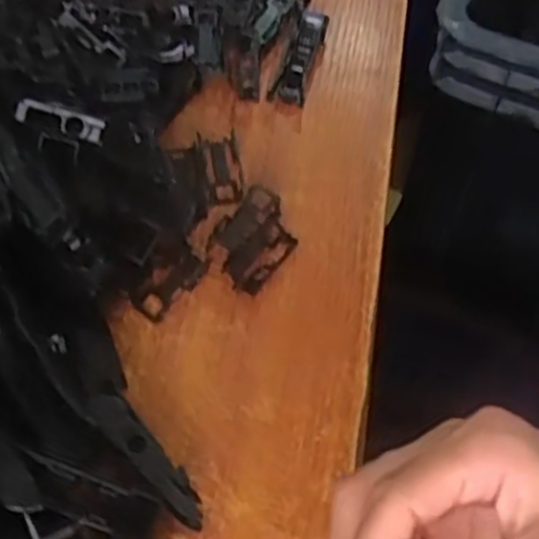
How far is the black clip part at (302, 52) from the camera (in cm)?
41.7
